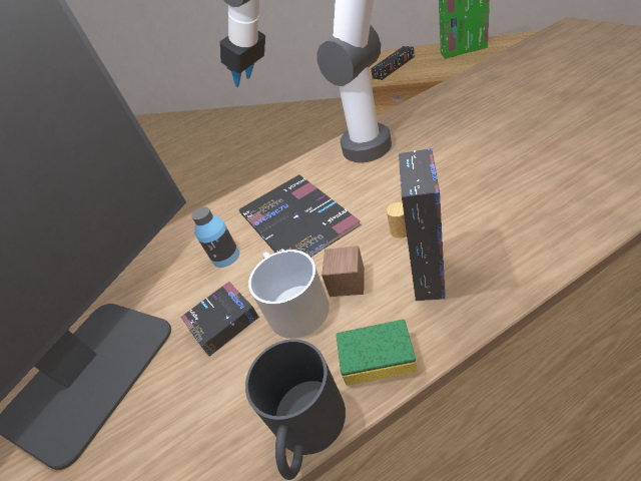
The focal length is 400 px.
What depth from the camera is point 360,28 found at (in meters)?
0.639

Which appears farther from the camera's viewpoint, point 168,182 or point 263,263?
point 168,182

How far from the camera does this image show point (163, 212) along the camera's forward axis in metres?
0.660

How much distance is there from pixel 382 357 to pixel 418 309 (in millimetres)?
101

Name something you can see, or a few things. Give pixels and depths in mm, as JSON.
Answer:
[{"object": "sponge", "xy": [376, 353], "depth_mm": 466}, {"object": "cube", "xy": [344, 272], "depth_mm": 542}, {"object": "mug", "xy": [288, 392], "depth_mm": 487}, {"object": "cylinder", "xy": [396, 219], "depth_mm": 605}]

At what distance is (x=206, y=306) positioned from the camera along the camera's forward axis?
0.589 meters

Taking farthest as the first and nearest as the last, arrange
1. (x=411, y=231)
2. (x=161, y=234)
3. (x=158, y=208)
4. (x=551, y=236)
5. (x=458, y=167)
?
(x=161, y=234), (x=458, y=167), (x=158, y=208), (x=551, y=236), (x=411, y=231)

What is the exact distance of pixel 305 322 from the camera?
0.527 meters

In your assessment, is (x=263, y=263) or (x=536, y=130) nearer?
(x=263, y=263)

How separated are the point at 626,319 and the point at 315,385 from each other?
4.485 feet

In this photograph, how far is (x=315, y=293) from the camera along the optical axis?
51.8 cm

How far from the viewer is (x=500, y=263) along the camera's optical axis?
55.1 cm

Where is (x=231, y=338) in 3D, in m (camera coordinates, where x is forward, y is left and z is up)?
(0.568, 0.125, -0.137)

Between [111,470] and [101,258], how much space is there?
27.2cm

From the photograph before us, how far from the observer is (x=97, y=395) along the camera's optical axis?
0.545m

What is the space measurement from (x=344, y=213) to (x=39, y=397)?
524 millimetres

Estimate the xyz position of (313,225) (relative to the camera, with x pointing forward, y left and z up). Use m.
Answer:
(0.687, 0.011, 0.025)

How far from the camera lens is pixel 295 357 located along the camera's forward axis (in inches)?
17.79
